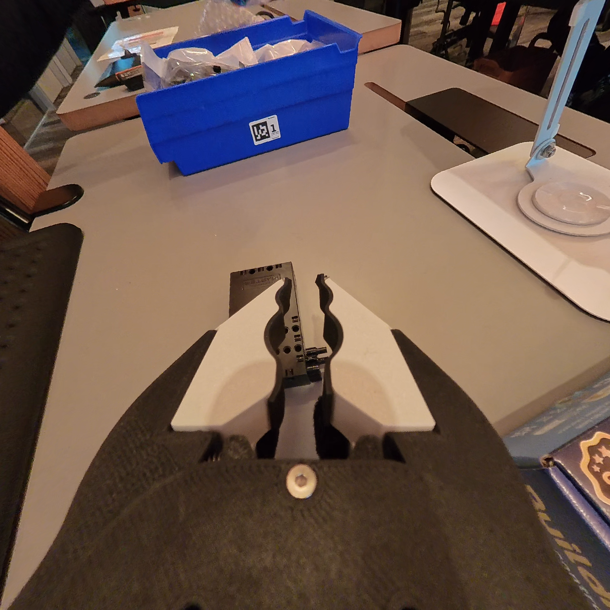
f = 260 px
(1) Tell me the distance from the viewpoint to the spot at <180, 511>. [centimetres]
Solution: About 4.5 centimetres.
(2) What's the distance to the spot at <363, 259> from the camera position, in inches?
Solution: About 10.0 inches.
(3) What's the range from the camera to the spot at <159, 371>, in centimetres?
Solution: About 21.4 centimetres.
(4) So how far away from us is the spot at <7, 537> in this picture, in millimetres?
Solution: About 159 millimetres.
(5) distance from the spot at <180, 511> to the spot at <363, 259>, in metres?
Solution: About 0.238 metres.
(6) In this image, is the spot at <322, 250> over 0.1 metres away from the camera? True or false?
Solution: True.
